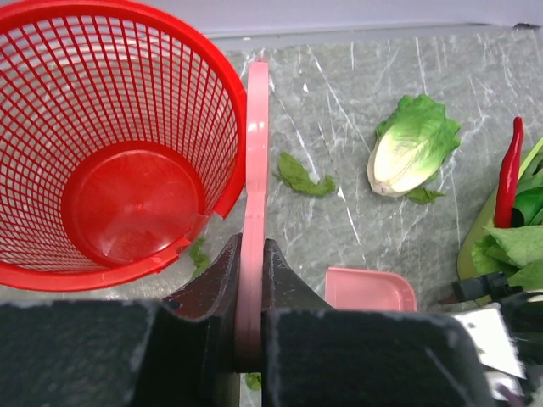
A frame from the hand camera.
- What distance is the spot at pixel (534, 279) from the camera at? Roughly is fine.
- 387 mm
- From the camera's viewpoint, is the pink brush @ (256, 153) closer in than the red basket @ (50, 76)? (Y/N)
- Y
- What's the depth to the spot at pixel (64, 67)? Roughly is fine.
- 335 mm
- Distance from the pink brush @ (256, 153) to the spot at pixel (31, 75)? Roughly is fine.
- 311 mm
- distance camera the spot at pixel (193, 167)
Roughly is fine.
- 469 mm
- Does the gap between the lens and the spot at pixel (92, 387) exceed 10 mm? (Y/N)
- Y
- the depth at the spot at pixel (397, 293)? Roughly is fine.
- 490 mm
